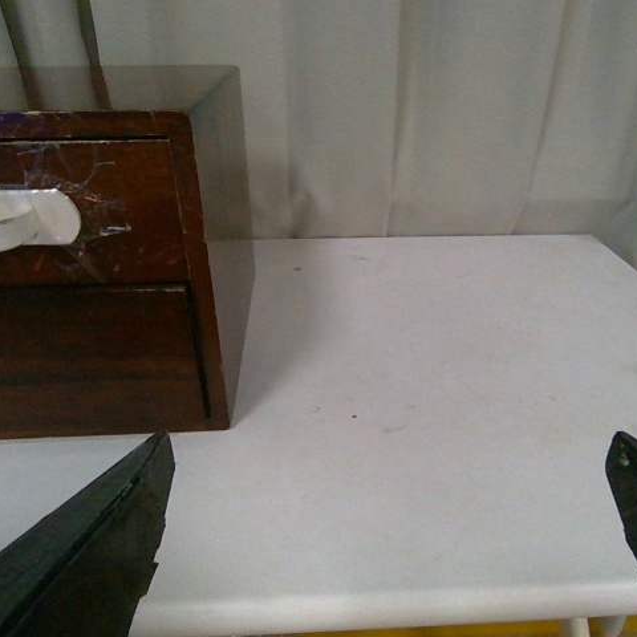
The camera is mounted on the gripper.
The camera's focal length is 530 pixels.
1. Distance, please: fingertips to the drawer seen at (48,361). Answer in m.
0.29
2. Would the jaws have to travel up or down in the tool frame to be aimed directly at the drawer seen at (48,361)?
down
